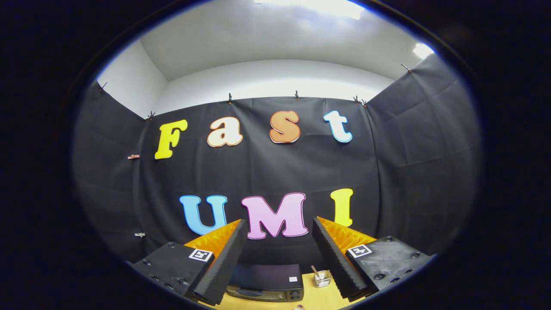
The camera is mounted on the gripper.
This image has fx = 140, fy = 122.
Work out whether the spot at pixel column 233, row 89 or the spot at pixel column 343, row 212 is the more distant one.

The spot at pixel column 233, row 89 is the more distant one.

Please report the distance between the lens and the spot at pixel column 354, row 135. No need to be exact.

Roughly 93 centimetres from the viewpoint.

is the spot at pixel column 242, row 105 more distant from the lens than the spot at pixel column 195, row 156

yes

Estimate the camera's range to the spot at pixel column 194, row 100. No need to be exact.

I'd say 153 centimetres.

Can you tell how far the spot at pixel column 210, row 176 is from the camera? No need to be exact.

It's 76 centimetres away.

